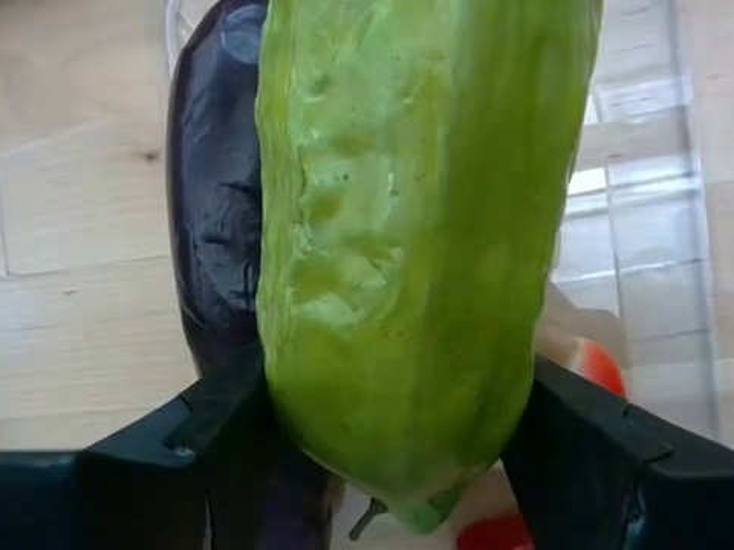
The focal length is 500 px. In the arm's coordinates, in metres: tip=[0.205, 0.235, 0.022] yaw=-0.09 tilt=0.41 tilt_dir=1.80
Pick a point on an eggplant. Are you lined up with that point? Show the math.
Eggplant: at (213, 139)
Where the gripper would land: (377, 366)
Offset right in the image ≈ -0.034 m
Offset up in the image ≈ 0.048 m
Image right, in the arm's axes = (cos(yaw), sin(yaw)) = (cos(-0.09), sin(-0.09)) = (0.996, -0.090)
Image up, in the arm's axes = (-sin(yaw), cos(yaw)) = (0.090, 0.996)
Move = offset right × image right + offset up × image up = -0.034 × (0.996, -0.090) + 0.048 × (0.090, 0.996) = (-0.030, 0.051) m
New position = tip + move = (0.205, 0.235) + (-0.030, 0.051) = (0.175, 0.286) m
Distance to move = √((-0.030)² + 0.051²) = 0.059 m
Lined up (within 0.02 m)? 0.059 ≥ 0.02, so no
